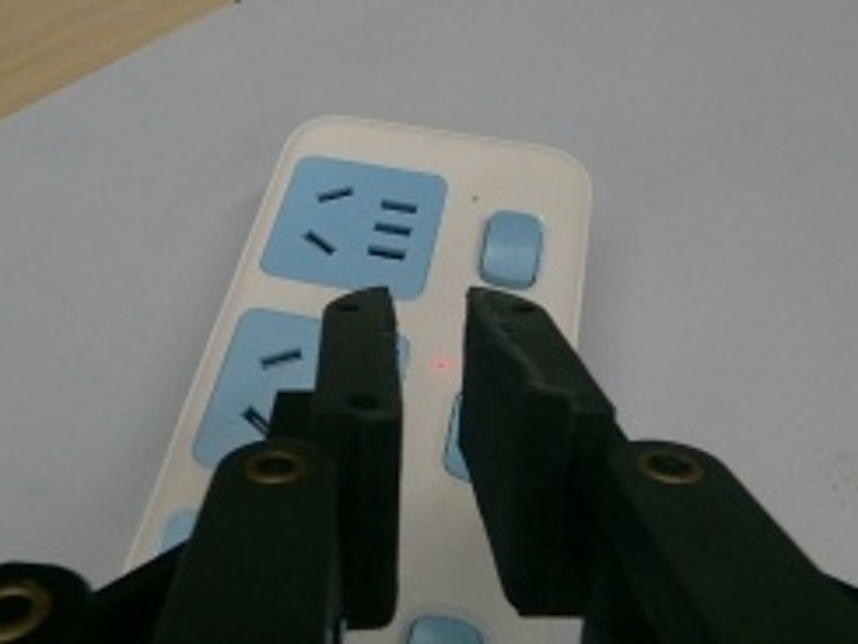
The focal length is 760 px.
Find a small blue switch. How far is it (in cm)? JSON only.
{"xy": [516, 232], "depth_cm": 15.8}
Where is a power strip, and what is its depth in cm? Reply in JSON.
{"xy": [414, 211], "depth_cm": 16.3}
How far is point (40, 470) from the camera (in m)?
0.165
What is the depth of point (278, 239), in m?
0.159
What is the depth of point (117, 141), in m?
0.214
